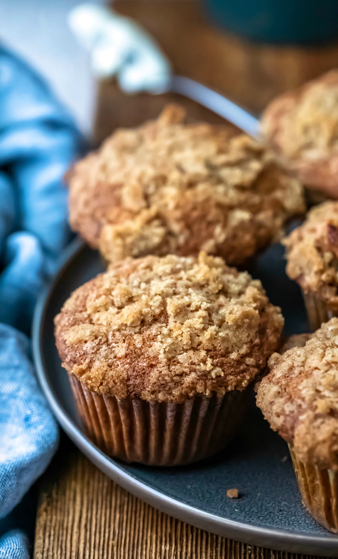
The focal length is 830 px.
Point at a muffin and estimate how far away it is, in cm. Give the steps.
Pixel: (181, 193)
Opposite edges: (70, 191), (302, 193)
Span in the image = sqrt((302 - 70)**2 + (193 - 191)**2) = 232 px
Real span ~ 9.0 cm
Depth = focal length * real span / span in the image = 830 * 9.0 / 232 = 32.2 cm
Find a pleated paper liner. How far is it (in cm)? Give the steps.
Pixel: (160, 426)
Opposite edges: (84, 424), (238, 426)
Span in the image = sqrt((238 - 84)**2 + (426 - 424)**2) = 154 px
Real span ~ 5.2 cm
Depth = focal length * real span / span in the image = 830 * 5.2 / 154 = 28.0 cm
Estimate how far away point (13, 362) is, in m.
0.303
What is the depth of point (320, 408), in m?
0.240
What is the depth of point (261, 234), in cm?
32.0
